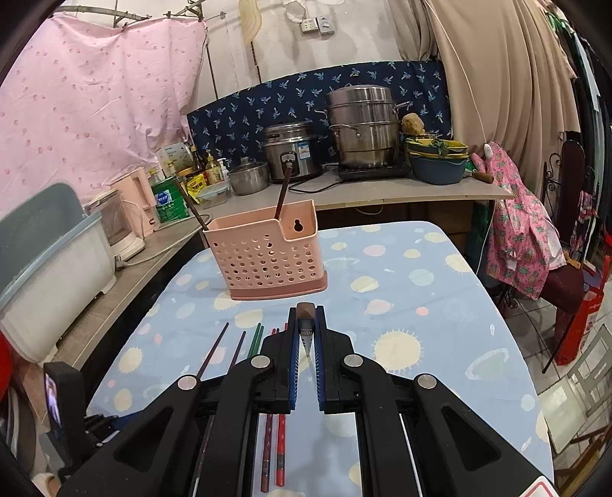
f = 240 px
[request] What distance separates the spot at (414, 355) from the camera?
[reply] 262mm
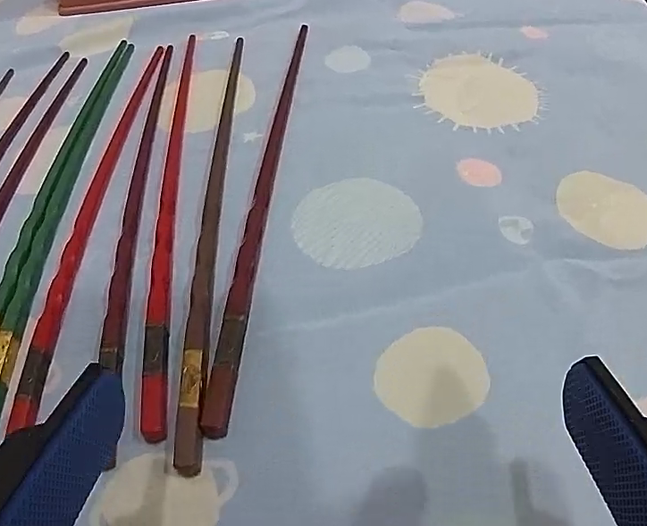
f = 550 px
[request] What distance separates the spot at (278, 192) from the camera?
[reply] 224mm
